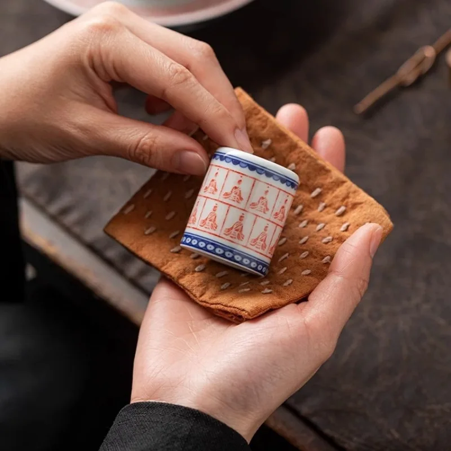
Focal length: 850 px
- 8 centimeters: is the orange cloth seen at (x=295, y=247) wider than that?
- yes
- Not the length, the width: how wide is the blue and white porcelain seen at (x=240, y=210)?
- 4.0 centimeters or so.
